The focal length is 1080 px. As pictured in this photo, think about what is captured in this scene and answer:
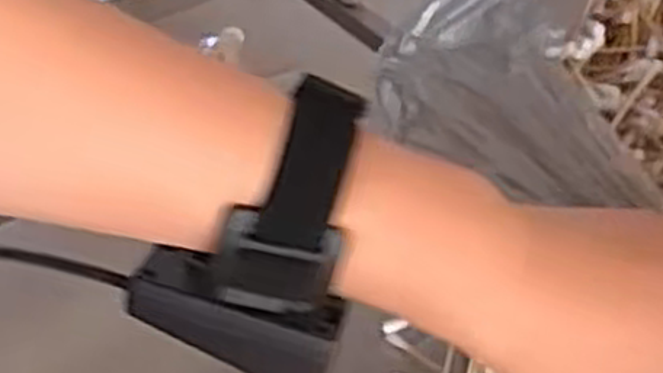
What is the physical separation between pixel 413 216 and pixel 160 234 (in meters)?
0.07

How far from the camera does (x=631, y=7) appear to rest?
0.50 meters

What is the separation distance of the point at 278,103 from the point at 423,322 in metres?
0.08

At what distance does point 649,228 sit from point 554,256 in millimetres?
41

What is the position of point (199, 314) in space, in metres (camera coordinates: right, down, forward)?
(-0.042, 0.041, 0.340)

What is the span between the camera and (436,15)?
48.9 centimetres

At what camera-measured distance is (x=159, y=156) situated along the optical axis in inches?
11.30

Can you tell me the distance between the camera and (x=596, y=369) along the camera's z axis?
1.034 ft

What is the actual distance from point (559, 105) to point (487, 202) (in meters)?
0.12

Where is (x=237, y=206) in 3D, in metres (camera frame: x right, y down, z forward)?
(-0.026, 0.006, 0.294)

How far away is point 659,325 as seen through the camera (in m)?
0.31

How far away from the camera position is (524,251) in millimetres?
318

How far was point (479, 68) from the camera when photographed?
0.46 m

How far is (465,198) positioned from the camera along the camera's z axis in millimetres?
319

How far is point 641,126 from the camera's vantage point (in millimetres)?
484

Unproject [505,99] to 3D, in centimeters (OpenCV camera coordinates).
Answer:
(7.1, -3.6, 45.2)

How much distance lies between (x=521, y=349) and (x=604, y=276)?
33mm
